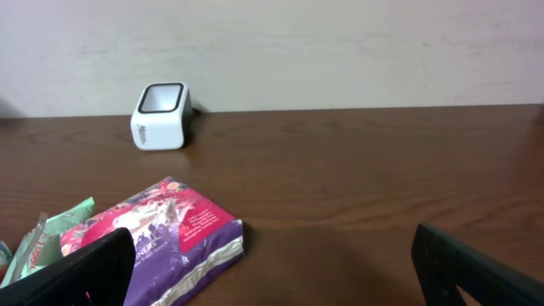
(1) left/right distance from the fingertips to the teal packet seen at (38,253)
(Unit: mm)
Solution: Around 209 mm to the left.
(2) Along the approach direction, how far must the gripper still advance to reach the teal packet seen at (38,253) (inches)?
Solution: About 4.5 in, forward only.
